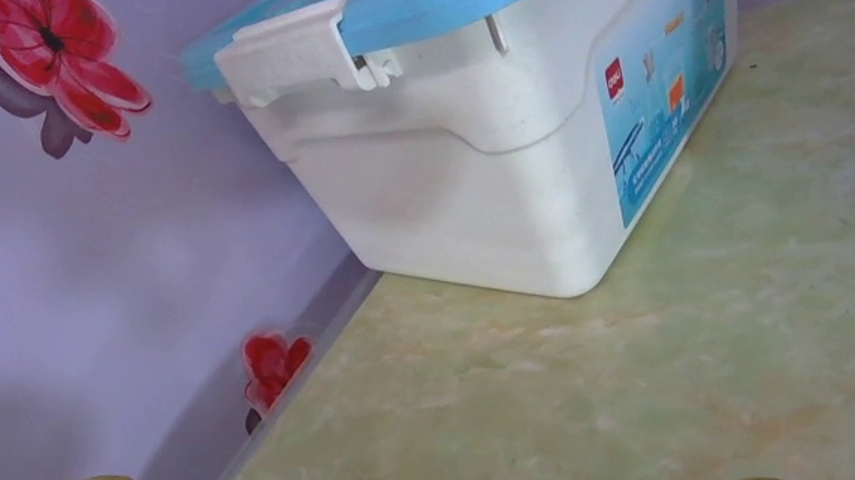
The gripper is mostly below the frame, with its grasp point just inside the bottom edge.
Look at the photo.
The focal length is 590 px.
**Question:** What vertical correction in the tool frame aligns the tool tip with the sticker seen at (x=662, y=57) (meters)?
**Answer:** up 0.027 m

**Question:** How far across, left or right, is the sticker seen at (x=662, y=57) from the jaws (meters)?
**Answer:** right 0.123 m

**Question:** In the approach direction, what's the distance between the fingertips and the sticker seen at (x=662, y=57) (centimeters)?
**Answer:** 27.2 cm

